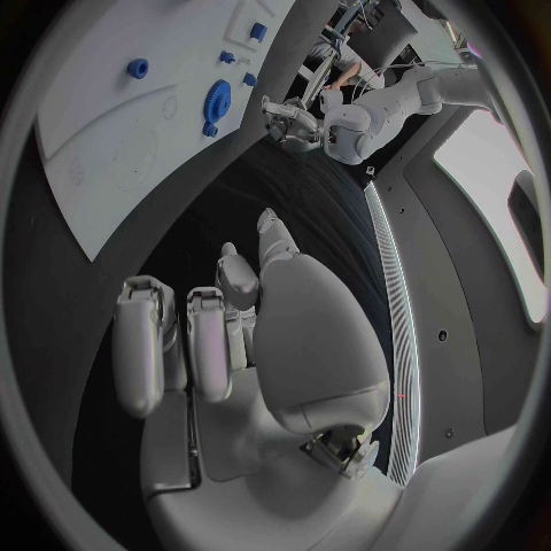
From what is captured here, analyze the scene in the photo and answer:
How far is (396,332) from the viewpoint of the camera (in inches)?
43.70

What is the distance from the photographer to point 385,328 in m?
1.120

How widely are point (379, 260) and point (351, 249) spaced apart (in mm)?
740

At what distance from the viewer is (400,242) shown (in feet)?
4.727

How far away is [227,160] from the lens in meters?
0.405

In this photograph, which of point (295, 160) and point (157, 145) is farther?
point (295, 160)

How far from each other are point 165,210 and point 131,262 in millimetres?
98

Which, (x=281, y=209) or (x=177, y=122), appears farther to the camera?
(x=281, y=209)

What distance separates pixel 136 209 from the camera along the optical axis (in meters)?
0.159

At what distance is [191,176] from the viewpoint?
0.267m

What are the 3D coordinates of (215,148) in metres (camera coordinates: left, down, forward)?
(0.126, -0.230, 0.294)

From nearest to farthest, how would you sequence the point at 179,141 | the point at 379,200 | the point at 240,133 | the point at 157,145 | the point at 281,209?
1. the point at 157,145
2. the point at 179,141
3. the point at 240,133
4. the point at 281,209
5. the point at 379,200

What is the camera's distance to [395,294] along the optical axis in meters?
1.278

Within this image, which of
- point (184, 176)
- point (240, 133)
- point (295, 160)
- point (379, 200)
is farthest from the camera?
point (379, 200)

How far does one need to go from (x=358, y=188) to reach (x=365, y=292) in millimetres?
1950

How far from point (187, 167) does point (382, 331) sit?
1487 mm

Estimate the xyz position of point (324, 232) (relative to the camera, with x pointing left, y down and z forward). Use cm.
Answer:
(-37.1, -23.8, 102.2)

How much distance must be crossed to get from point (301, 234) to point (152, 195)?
0.770 m

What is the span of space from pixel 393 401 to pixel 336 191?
171.3 cm

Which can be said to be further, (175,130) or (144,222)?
(144,222)

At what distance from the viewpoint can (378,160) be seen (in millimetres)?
2226

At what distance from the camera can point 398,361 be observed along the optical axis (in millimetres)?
976

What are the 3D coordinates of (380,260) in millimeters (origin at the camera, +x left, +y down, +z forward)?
(-1353, -150, 1626)
